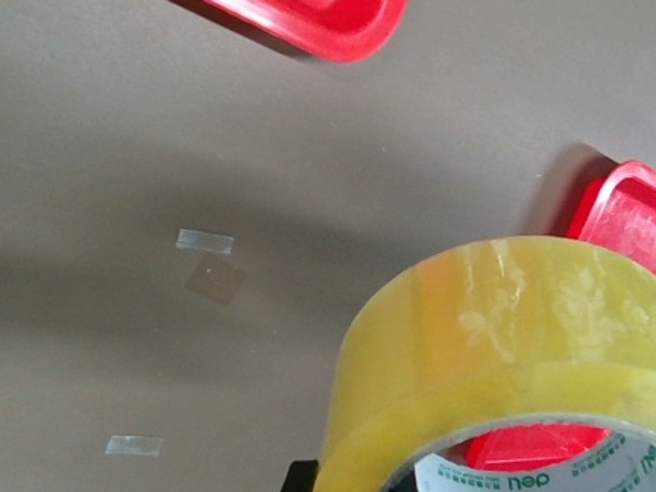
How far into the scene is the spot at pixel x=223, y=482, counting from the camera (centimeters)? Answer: around 40.8 centimeters
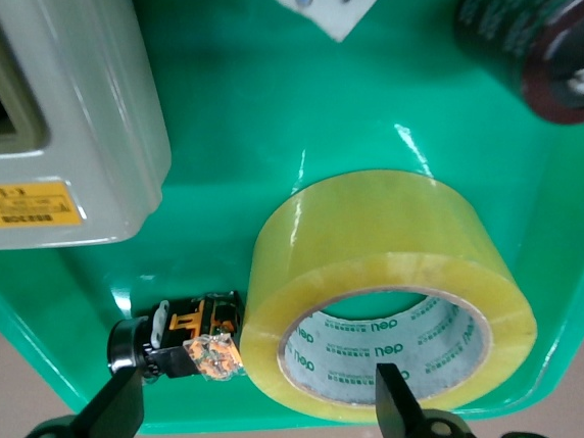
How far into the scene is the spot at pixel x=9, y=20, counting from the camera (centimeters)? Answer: around 8.1 centimeters
